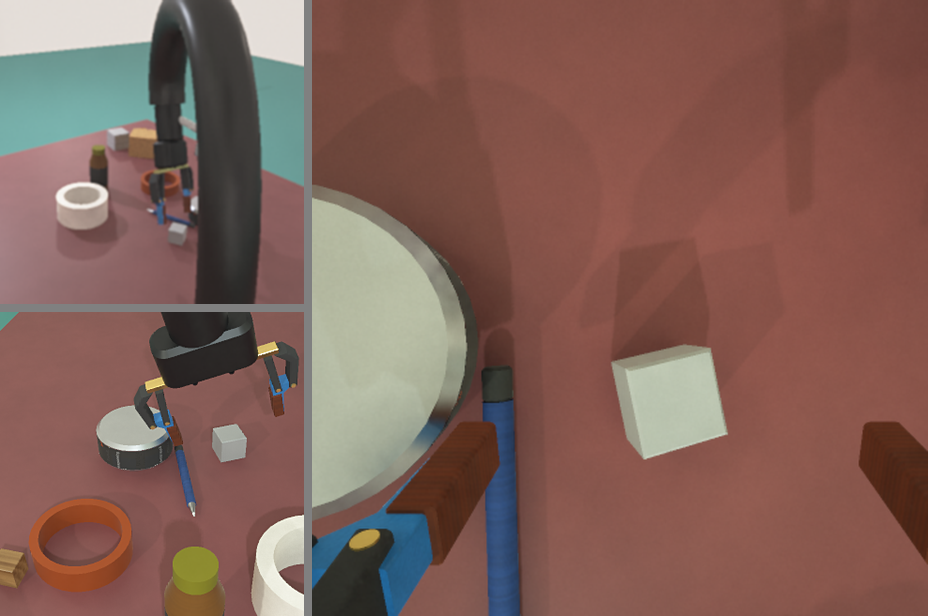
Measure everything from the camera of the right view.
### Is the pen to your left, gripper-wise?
yes

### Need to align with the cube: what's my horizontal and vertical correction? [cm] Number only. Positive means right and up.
[-0.2, +0.5]

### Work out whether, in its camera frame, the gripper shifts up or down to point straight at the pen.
down

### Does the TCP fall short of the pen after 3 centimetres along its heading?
no

